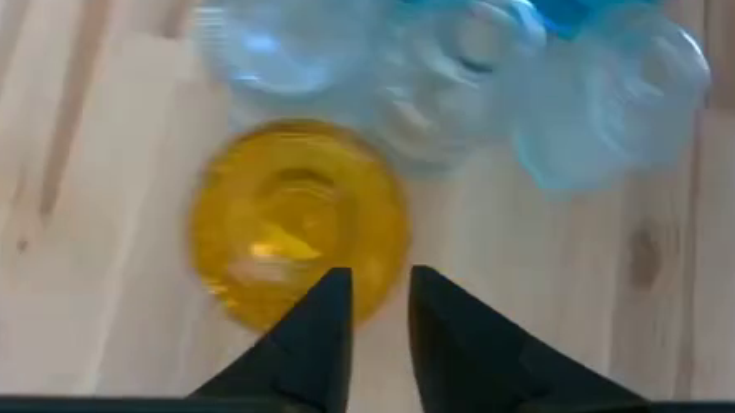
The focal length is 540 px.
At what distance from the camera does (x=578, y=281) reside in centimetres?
27.3

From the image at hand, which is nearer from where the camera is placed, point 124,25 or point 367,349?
point 367,349

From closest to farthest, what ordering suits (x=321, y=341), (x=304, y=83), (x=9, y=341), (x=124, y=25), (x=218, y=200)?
1. (x=321, y=341)
2. (x=218, y=200)
3. (x=304, y=83)
4. (x=9, y=341)
5. (x=124, y=25)

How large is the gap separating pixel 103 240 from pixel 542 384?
0.27m

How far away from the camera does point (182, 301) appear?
276 mm

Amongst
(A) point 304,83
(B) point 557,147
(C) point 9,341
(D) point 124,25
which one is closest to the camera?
(A) point 304,83

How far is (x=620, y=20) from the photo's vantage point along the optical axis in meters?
0.21

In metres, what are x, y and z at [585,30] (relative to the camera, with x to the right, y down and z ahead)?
(0.085, -0.069, 0.213)

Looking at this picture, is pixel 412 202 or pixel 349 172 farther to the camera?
pixel 412 202

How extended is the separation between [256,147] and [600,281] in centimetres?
23.2

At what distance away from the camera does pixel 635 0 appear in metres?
0.21

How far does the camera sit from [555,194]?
26.9 centimetres

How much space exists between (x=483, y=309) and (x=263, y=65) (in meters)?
0.11

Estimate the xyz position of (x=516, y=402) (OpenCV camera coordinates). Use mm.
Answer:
(16, 22, 60)

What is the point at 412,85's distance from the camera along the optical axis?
18.3cm

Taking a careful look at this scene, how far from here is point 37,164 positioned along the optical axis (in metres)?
0.28

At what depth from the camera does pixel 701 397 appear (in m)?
0.31

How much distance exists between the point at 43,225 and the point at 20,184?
0.085 feet

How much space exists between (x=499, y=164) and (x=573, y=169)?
0.129 feet

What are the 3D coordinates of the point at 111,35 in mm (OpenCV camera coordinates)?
(-144, -96, 290)

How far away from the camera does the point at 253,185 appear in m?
0.15
